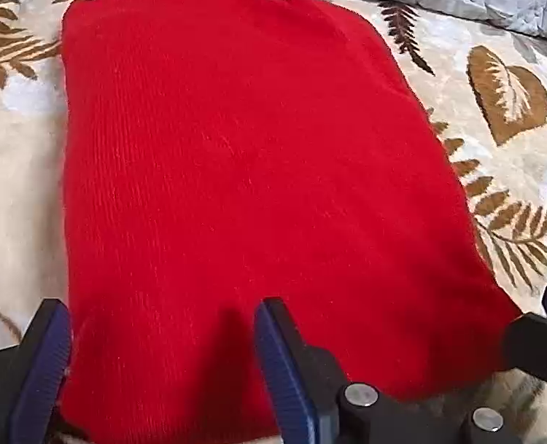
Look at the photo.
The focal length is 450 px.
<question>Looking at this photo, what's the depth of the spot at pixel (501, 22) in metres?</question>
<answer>It's about 0.478 metres away.</answer>
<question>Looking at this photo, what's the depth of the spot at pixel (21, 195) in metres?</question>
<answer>It's about 0.190 metres away.</answer>
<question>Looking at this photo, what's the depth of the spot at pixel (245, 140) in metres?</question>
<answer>It's about 0.157 metres away.</answer>
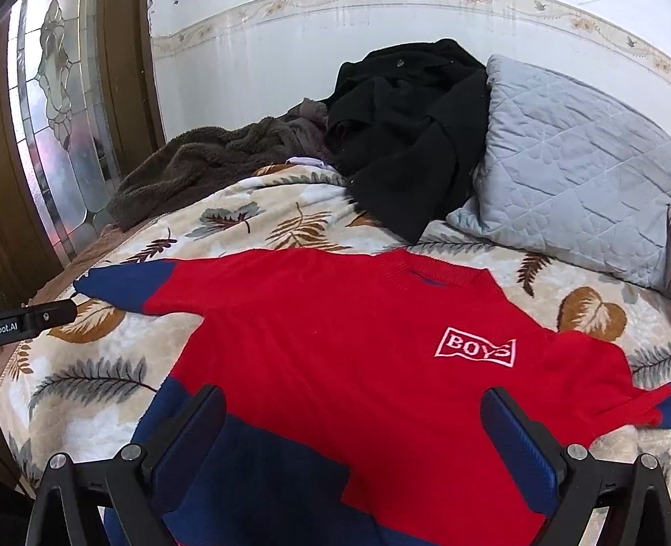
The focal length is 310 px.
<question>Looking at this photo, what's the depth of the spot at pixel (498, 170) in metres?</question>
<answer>It's about 0.415 metres away.</answer>
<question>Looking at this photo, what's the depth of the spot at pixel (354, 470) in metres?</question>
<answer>It's about 0.193 metres away.</answer>
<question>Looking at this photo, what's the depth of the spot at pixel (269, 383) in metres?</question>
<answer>It's about 0.260 metres away.</answer>
